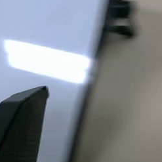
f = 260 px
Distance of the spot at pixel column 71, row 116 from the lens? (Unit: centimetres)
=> Close to 18.6 centimetres.
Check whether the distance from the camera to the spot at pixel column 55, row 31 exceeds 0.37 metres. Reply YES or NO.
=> NO
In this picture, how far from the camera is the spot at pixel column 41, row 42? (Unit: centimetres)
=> 20.3 centimetres or so.
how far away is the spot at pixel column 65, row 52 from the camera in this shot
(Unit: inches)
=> The spot at pixel column 65, row 52 sits about 7.8 inches away.
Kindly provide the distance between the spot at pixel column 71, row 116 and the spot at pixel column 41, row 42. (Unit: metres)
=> I'd say 0.063 metres.
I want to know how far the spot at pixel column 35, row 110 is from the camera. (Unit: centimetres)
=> The spot at pixel column 35, row 110 sits about 9.2 centimetres away.
